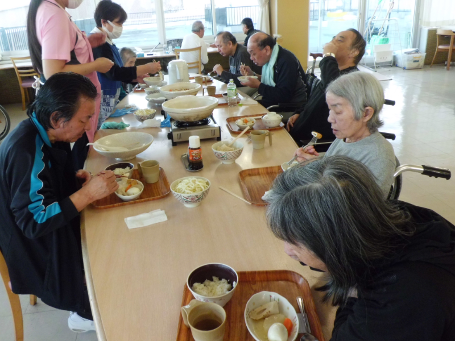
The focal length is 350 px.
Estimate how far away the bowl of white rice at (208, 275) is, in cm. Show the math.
Endpoints: (186, 283), (237, 283)
Physical size ≈ 14.0 cm
Size in the image = 237 − 186 = 51 px
Depth = focal length × physical size / size in the image = 350 × 14.0 / 51 = 96.1 cm
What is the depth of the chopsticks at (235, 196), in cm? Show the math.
Endpoints: (219, 186), (251, 204)
Physical size ≈ 15.5 cm
Size in the image = √((251 − 219)² + (204 − 186)²) = 37 px
Depth = focal length × physical size / size in the image = 350 × 15.5 / 37 = 146.6 cm
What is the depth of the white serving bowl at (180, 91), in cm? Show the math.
Endpoints: (160, 92), (201, 85)
Physical size ≈ 32.2 cm
Size in the image = √((201 − 160)² + (92 − 85)²) = 42 px
Depth = focal length × physical size / size in the image = 350 × 32.2 / 42 = 268.3 cm
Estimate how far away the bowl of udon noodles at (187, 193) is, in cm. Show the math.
Endpoints: (170, 187), (210, 187)
Physical size ≈ 15.8 cm
Size in the image = 210 − 170 = 40 px
Depth = focal length × physical size / size in the image = 350 × 15.8 / 40 = 138.2 cm
